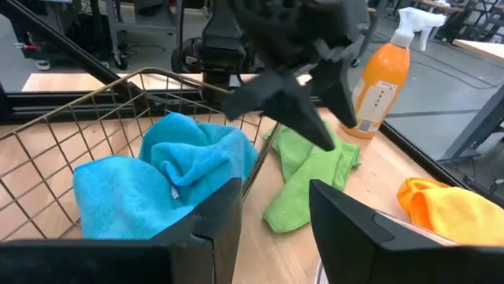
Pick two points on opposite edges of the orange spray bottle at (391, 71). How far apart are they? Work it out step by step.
Real size ~ 7.6 cm
Endpoints: (370, 58), (405, 80)
Size in the image = sqrt((405 - 370)**2 + (80 - 58)**2) = 41 px
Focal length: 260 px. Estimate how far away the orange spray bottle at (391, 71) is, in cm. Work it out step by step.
Depth = focal length * real size / size in the image = 260 * 7.6 / 41 = 48.2 cm
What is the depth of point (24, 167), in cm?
34.6
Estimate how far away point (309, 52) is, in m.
0.224
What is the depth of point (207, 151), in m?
0.295
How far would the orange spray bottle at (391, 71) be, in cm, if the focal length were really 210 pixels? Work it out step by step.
Depth = focal length * real size / size in the image = 210 * 7.6 / 41 = 38.9 cm
